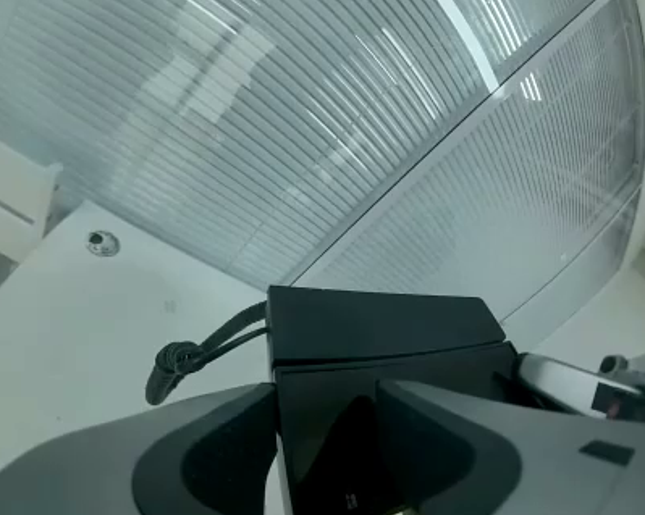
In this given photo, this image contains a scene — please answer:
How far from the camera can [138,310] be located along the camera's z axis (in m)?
0.338

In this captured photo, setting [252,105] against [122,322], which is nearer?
[122,322]

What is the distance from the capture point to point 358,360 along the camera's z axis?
104 millimetres

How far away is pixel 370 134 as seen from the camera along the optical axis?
467mm

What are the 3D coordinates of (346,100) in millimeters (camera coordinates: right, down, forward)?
(45, -298, 419)

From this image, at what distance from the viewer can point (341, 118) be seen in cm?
43.9

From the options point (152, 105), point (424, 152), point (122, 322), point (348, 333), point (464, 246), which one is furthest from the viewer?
point (464, 246)

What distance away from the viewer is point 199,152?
0.421 metres

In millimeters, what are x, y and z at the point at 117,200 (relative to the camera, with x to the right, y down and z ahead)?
(-437, -125, 426)

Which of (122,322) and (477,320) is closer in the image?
(477,320)

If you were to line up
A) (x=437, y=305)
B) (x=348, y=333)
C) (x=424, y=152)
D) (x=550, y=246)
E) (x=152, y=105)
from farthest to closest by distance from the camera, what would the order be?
(x=550, y=246) → (x=424, y=152) → (x=152, y=105) → (x=437, y=305) → (x=348, y=333)

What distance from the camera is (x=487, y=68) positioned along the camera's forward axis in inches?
15.56

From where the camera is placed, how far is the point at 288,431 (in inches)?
3.26

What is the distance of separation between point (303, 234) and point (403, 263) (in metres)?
0.315

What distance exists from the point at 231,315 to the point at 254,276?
0.518 ft

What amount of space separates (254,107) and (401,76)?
286 millimetres

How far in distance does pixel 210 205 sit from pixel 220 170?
3.24 inches

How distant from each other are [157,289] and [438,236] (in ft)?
2.287

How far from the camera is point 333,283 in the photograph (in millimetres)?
693

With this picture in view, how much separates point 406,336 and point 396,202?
507 millimetres

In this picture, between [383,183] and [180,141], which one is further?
[383,183]

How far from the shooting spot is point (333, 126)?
44.7 cm

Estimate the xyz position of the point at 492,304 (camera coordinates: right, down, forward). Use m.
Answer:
(0.764, 0.206, 0.955)
